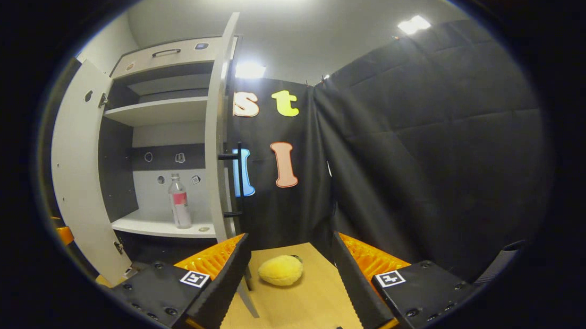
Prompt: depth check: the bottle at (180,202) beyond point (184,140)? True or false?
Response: false

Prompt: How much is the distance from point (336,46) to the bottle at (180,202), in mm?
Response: around 2607 mm

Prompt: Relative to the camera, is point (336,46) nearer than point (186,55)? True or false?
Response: false

